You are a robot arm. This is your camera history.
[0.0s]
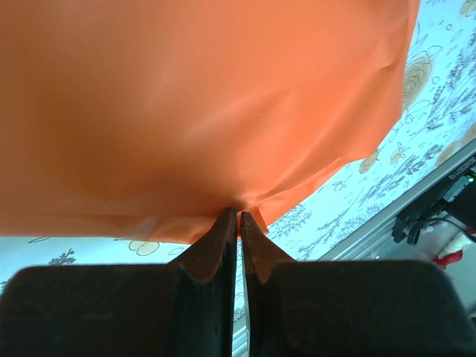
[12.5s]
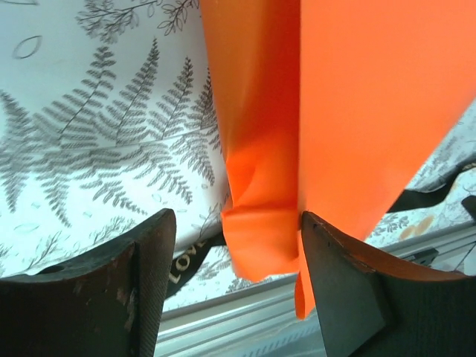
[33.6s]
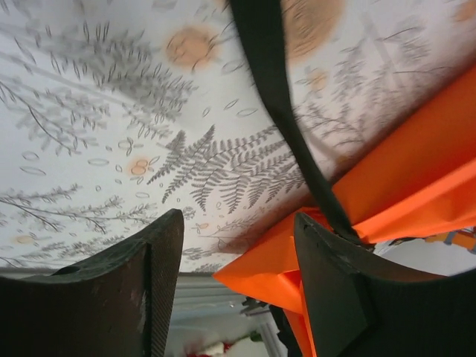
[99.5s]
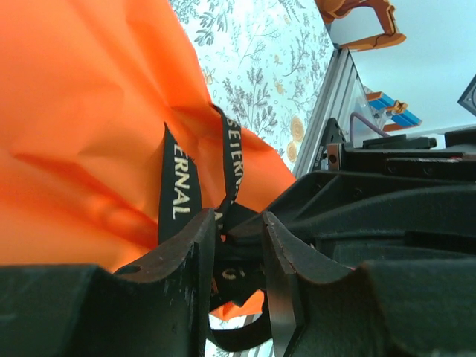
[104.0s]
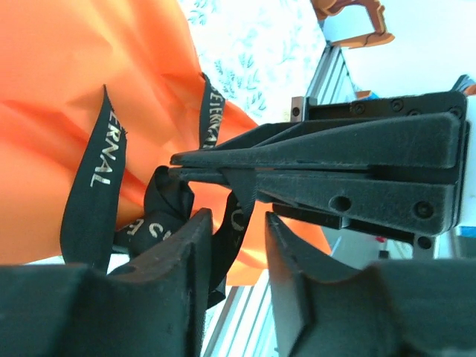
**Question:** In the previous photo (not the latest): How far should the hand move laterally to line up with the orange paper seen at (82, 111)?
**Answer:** About 3.1 inches left.

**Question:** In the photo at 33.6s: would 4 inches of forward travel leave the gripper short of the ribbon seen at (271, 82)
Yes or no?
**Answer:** no

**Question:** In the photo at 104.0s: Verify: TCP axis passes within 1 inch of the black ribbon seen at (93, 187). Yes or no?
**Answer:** no

